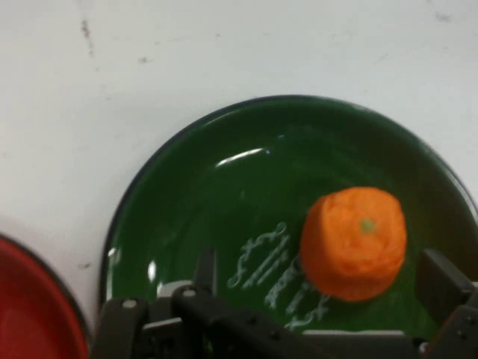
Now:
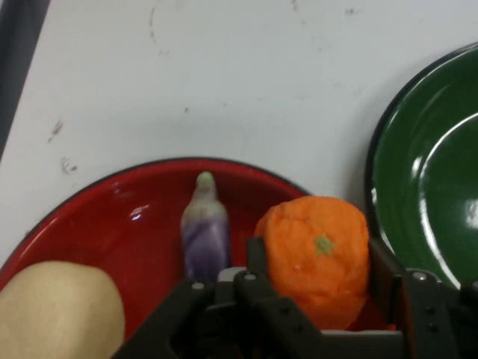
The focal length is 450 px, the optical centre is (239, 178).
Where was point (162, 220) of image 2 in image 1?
out of view
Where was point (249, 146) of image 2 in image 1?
[22, 203]
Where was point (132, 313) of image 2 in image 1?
out of view
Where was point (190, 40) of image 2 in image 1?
out of view
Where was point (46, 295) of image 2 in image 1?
out of view
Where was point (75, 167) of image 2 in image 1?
out of view
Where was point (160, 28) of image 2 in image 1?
out of view
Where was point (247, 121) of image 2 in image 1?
[23, 175]
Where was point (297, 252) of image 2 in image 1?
moved
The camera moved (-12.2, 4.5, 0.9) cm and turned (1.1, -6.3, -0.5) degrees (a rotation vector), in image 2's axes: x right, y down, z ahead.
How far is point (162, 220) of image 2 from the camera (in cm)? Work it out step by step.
Same point in image 1: out of view, so can't triangulate
Depth ≈ 30.0 cm
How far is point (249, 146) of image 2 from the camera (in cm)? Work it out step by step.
Same point in image 1: (22, 203)
Lens distortion: small
Without the rotation = (22, 203) rotated by (-1.1, 6.3, 0.5) degrees = (80, 209)
Shift in x = 80 - 249 = -169 px
Pixels from centre = 80 - 239 = -159 px
Depth = (focal length · move right - pixels from centre · move ahead) / shift = (450 · (-12.2) - (-159) · 0.9) / (-169) = (-5490 - (-143.1)) / (-169) = -5346.9 / (-169) = 31.6 cm
